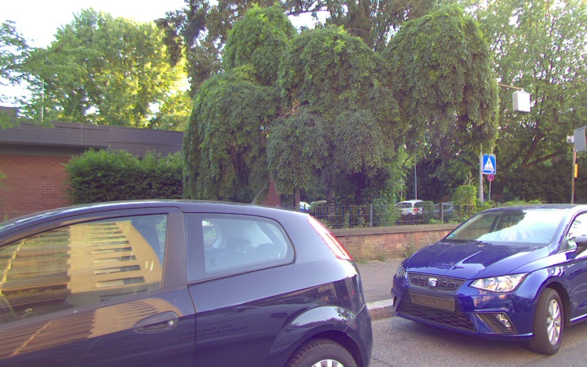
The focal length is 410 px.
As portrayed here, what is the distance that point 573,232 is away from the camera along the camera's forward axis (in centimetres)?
435

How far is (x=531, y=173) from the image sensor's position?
2792 cm

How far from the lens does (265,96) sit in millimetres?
9864

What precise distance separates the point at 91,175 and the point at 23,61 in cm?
451

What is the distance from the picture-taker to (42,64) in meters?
9.29

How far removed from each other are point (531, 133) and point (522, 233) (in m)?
32.4

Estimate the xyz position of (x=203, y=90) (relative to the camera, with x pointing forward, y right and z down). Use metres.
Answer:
(10.72, -2.31, -2.31)

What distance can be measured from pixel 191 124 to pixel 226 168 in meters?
1.66

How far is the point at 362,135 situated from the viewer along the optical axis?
335 inches

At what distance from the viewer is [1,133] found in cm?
1378

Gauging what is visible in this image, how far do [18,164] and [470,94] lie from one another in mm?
14816

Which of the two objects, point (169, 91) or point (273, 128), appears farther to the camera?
point (169, 91)

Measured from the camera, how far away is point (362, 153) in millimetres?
8480

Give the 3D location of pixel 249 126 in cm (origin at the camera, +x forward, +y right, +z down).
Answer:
(970, -104, -130)

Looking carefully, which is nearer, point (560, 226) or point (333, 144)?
point (560, 226)

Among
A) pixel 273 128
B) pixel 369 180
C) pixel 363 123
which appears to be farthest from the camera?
pixel 369 180

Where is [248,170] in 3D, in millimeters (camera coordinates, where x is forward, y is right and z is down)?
(9790, -1074, -289)

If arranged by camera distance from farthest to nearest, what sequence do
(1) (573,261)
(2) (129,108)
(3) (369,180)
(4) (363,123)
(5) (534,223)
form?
(2) (129,108), (3) (369,180), (4) (363,123), (5) (534,223), (1) (573,261)

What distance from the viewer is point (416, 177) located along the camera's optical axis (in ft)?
130

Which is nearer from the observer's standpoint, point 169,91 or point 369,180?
point 369,180

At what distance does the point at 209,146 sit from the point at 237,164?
1.69 m

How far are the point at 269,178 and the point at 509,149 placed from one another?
100ft

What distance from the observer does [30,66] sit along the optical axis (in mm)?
9805
